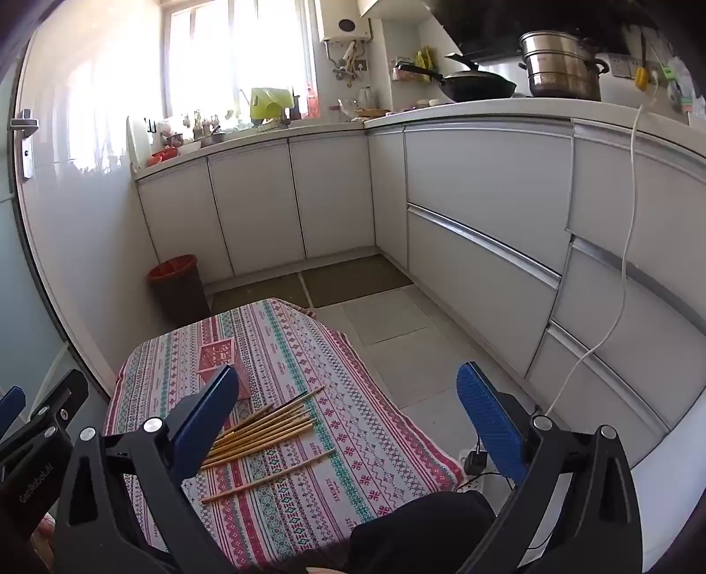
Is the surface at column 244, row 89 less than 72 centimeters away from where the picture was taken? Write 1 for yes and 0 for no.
0
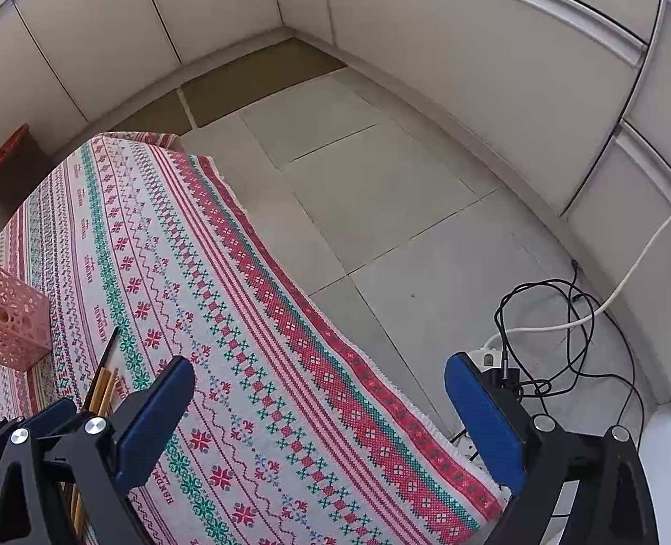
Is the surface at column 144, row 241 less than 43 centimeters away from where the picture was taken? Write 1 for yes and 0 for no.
1
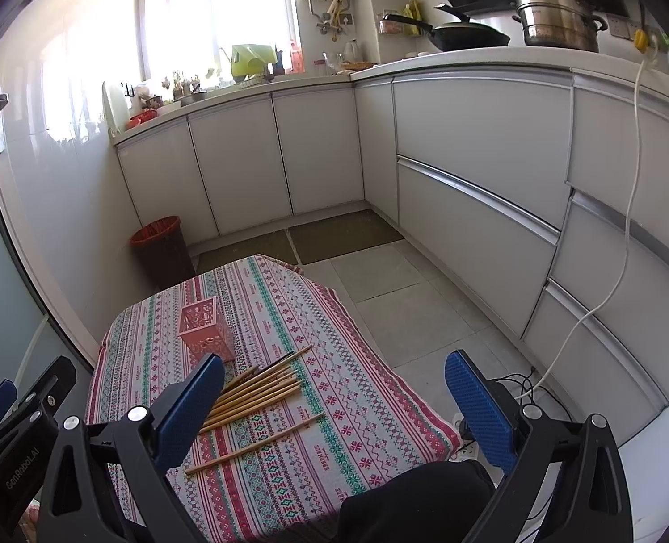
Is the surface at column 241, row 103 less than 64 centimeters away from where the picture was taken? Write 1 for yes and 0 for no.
0
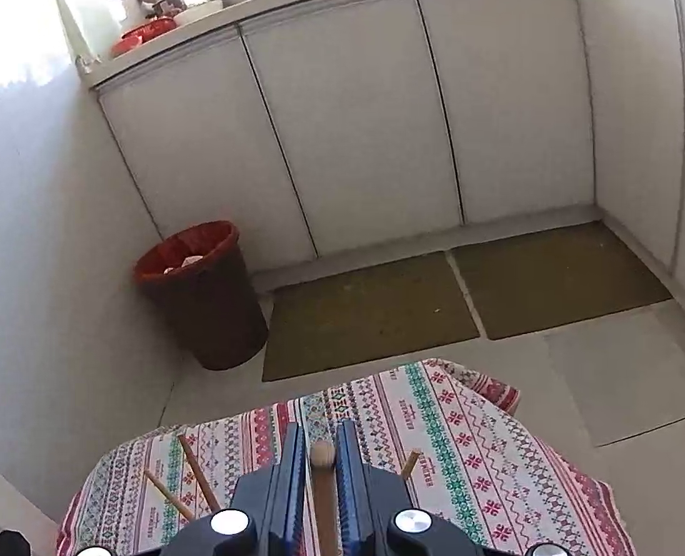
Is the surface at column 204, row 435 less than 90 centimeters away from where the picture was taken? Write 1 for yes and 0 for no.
1
